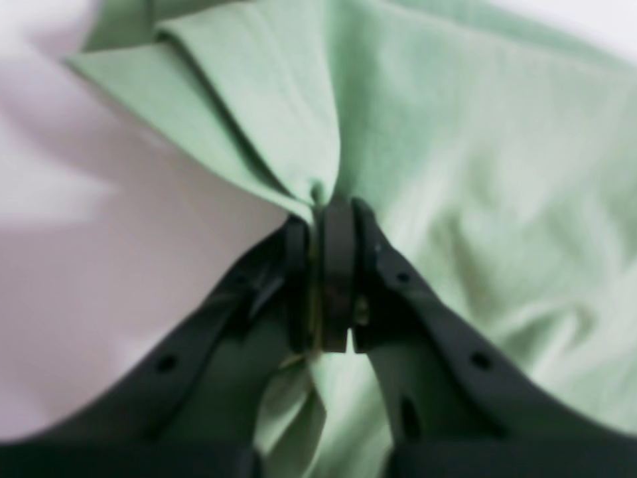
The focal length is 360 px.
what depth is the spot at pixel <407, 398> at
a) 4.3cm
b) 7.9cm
b
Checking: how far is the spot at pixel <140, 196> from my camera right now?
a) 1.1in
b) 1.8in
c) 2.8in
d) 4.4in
d
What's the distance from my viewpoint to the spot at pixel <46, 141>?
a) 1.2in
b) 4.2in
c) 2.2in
b
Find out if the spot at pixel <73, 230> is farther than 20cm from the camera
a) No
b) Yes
a
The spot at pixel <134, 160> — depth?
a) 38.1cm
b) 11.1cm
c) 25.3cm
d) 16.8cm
b
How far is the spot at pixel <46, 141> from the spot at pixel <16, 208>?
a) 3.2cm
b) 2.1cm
b
